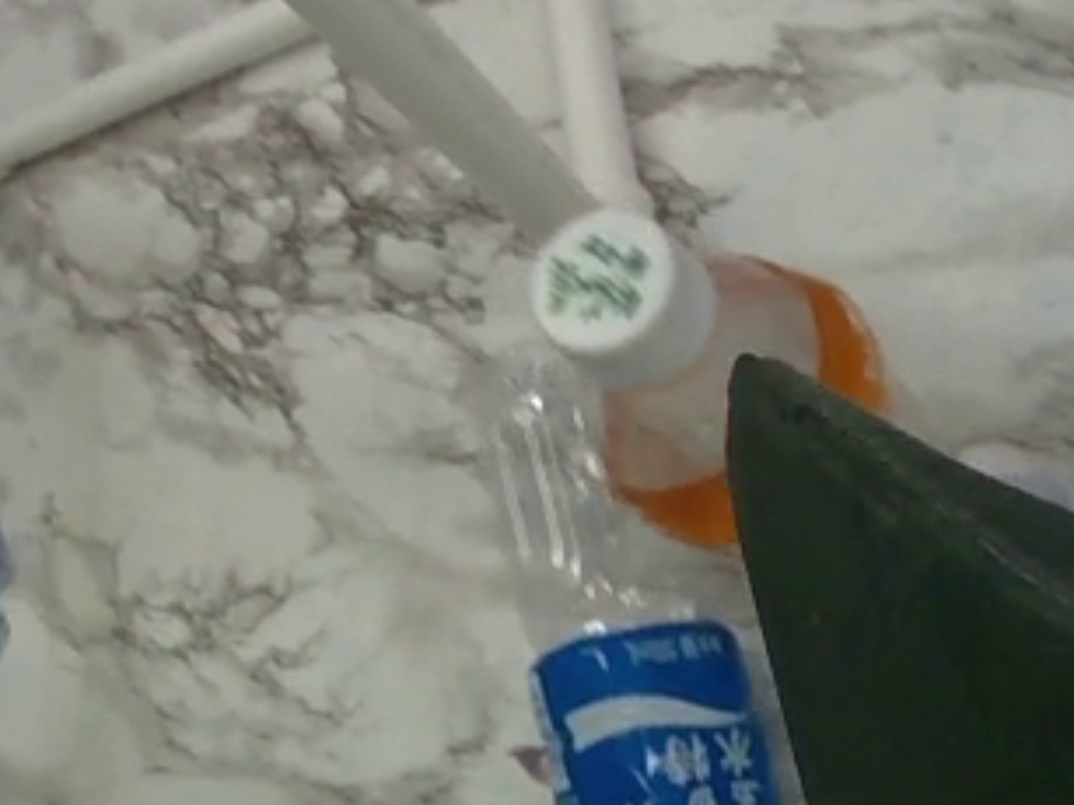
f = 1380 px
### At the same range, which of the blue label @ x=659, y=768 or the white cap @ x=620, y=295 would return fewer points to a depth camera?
The white cap.

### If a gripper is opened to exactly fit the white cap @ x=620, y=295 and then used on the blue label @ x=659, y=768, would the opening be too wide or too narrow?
Too narrow.

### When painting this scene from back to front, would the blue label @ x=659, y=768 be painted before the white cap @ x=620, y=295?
Yes.

